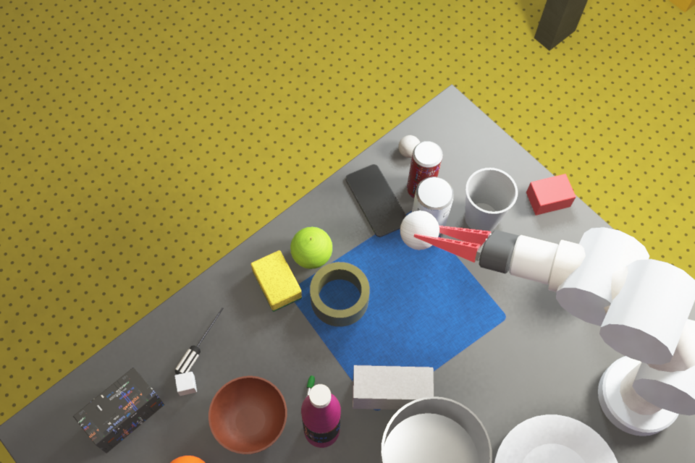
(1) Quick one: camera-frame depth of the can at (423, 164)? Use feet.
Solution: 4.8
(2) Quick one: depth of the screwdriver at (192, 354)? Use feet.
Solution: 4.6
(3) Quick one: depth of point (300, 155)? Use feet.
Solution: 8.4
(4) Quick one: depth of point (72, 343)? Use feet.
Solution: 7.5
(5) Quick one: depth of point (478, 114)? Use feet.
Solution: 5.4
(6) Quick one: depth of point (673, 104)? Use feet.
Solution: 8.8
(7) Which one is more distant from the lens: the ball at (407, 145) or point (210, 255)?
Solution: point (210, 255)
